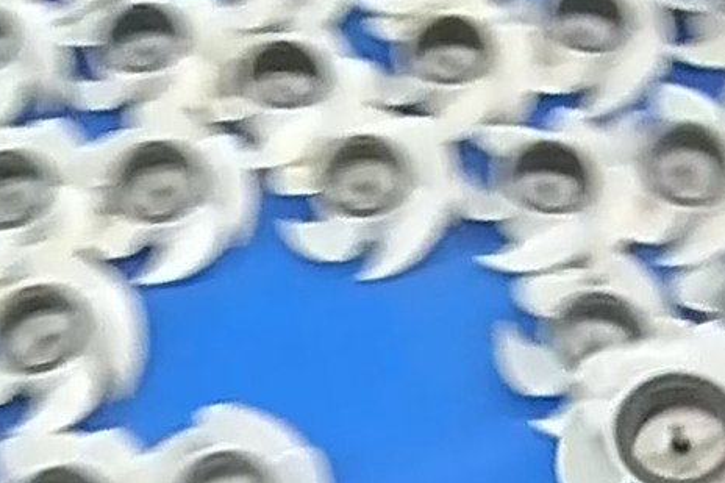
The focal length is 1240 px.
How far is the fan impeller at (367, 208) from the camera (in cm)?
31.8
